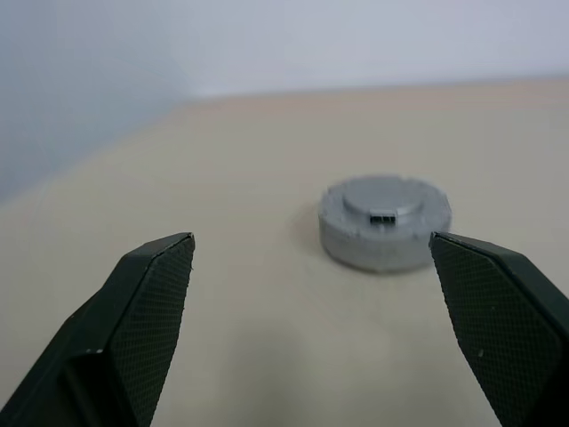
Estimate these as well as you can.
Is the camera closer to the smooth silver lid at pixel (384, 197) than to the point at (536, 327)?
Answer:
nope
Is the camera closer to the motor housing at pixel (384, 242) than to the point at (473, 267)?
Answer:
nope
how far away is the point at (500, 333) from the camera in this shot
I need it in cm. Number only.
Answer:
7.0
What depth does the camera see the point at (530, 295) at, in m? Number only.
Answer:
0.064
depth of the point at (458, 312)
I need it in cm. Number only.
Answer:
8.7
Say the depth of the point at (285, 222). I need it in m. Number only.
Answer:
0.256
